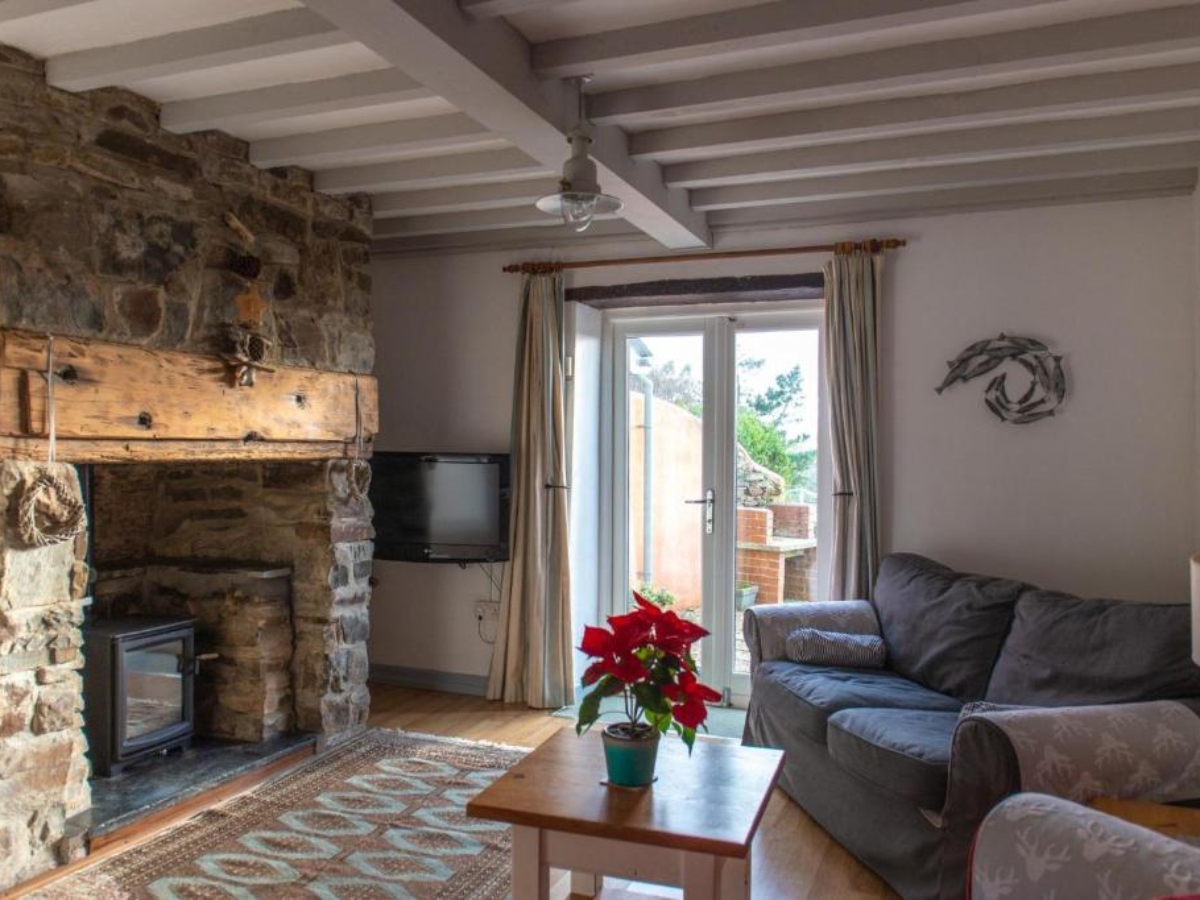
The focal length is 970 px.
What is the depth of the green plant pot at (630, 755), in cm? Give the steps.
Endpoints: (630, 721), (630, 788)
Physical size ≈ 17.0 cm
Size in pixels = 788 − 721 = 67 px
Depth = focal length × physical size ÷ size in pixels = 970 × 17.0 ÷ 67 = 246.1 cm
